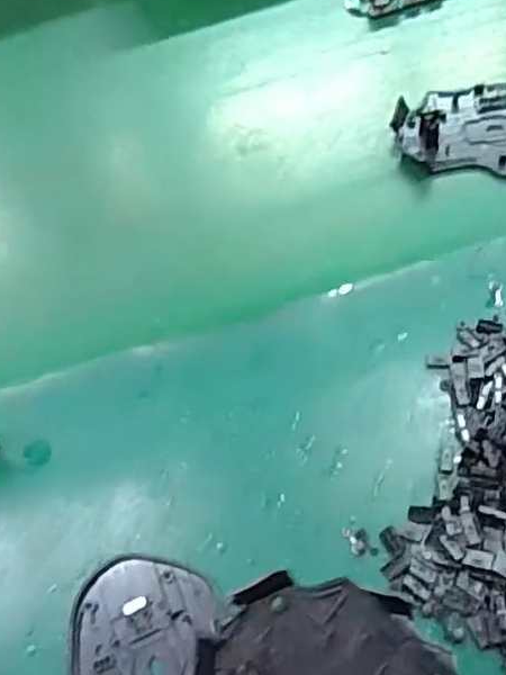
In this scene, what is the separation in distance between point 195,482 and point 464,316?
170 millimetres

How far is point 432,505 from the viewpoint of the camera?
328mm

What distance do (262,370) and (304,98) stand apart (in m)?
0.20

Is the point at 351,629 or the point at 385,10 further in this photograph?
the point at 385,10

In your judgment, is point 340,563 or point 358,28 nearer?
point 340,563

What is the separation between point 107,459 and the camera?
377 mm

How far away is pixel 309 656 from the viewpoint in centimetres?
24.4

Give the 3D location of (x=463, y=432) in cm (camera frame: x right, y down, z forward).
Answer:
(10.8, 4.8, 34.0)

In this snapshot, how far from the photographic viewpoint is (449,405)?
1.147 ft

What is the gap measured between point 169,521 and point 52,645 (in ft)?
0.25

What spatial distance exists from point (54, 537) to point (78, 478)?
0.101 ft

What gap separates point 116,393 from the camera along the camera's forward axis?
1.274ft

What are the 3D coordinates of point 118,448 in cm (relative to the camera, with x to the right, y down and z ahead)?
(-6.8, 5.9, 37.8)

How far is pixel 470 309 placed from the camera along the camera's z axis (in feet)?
1.22

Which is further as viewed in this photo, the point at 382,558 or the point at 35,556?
the point at 35,556

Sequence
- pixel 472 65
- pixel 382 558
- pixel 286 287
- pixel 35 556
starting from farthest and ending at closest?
pixel 472 65 → pixel 286 287 → pixel 35 556 → pixel 382 558

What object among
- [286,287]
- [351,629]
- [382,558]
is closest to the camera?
[351,629]

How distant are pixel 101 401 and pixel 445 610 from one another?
0.21 meters

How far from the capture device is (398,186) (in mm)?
434

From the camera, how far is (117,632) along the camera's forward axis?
33.3 cm

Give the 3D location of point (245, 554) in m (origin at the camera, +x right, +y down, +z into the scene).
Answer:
(-0.002, 0.107, 0.343)

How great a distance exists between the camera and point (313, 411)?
37.4 cm

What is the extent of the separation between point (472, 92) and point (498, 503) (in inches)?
10.97
